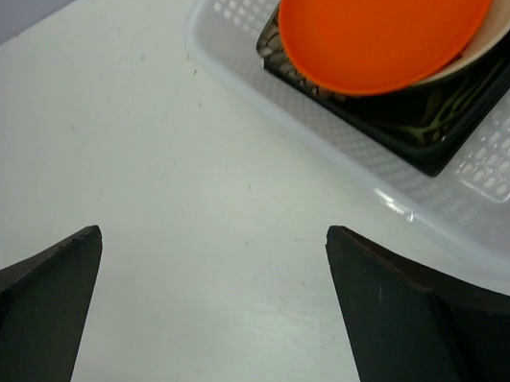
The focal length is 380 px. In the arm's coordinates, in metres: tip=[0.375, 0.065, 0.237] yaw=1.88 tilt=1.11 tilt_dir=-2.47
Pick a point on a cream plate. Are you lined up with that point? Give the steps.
Cream plate: pixel (493, 36)
Going straight down, the gripper lands at: (371, 233)
Gap right in the image ~ 0.104 m
Gap up in the image ~ 0.123 m
Image right, in the arm's axes = (cos(yaw), sin(yaw)) = (cos(1.88), sin(1.88)) = (-0.304, 0.953)
Image up, in the arm's axes = (-sin(yaw), cos(yaw)) = (-0.953, -0.304)
Move = gap right * image right + gap up * image up = 0.104 * (-0.304, 0.953) + 0.123 * (-0.953, -0.304) = (-0.149, 0.062) m
Target = tip + move = (0.375, 0.065) + (-0.149, 0.062) = (0.226, 0.127) m
Distance to move = sqrt((-0.149)**2 + 0.062**2) = 0.161 m
Lined up (within 0.02 m)? 0.161 >= 0.02, so no
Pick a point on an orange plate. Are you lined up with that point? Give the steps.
Orange plate: pixel (385, 14)
Going straight down, the gripper lands at: (371, 233)
Gap right in the image ~ 0.042 m
Gap up in the image ~ 0.163 m
Image right, in the arm's axes = (cos(yaw), sin(yaw)) = (cos(1.88), sin(1.88)) = (-0.304, 0.953)
Image up, in the arm's axes = (-sin(yaw), cos(yaw)) = (-0.953, -0.304)
Move = gap right * image right + gap up * image up = 0.042 * (-0.304, 0.953) + 0.163 * (-0.953, -0.304) = (-0.168, -0.010) m
Target = tip + move = (0.375, 0.065) + (-0.168, -0.010) = (0.207, 0.055) m
Distance to move = sqrt((-0.168)**2 + (-0.010)**2) = 0.168 m
Lined up (within 0.02 m)? 0.168 >= 0.02, so no
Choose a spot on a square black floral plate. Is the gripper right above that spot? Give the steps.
Square black floral plate: pixel (438, 134)
Going straight down, the gripper lands at: (371, 233)
Gap right in the image ~ 0.067 m
Gap up in the image ~ 0.068 m
Image right, in the arm's axes = (cos(yaw), sin(yaw)) = (cos(1.88), sin(1.88)) = (-0.304, 0.953)
Image up, in the arm's axes = (-sin(yaw), cos(yaw)) = (-0.953, -0.304)
Move = gap right * image right + gap up * image up = 0.067 * (-0.304, 0.953) + 0.068 * (-0.953, -0.304) = (-0.085, 0.043) m
Target = tip + move = (0.375, 0.065) + (-0.085, 0.043) = (0.290, 0.108) m
Distance to move = sqrt((-0.085)**2 + 0.043**2) = 0.095 m
Lined up (within 0.02 m)? 0.095 >= 0.02, so no
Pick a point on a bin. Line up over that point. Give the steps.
Bin: pixel (236, 58)
Going straight down, the gripper lands at: (371, 233)
Gap right in the image ~ -0.098 m
Gap up in the image ~ 0.172 m
Image right, in the arm's axes = (cos(yaw), sin(yaw)) = (cos(1.88), sin(1.88)) = (-0.304, 0.953)
Image up, in the arm's axes = (-sin(yaw), cos(yaw)) = (-0.953, -0.304)
Move = gap right * image right + gap up * image up = -0.098 * (-0.304, 0.953) + 0.172 * (-0.953, -0.304) = (-0.134, -0.146) m
Target = tip + move = (0.375, 0.065) + (-0.134, -0.146) = (0.241, -0.081) m
Distance to move = sqrt((-0.134)**2 + (-0.146)**2) = 0.198 m
Lined up already (within 0.02 m)? 0.198 >= 0.02, so no
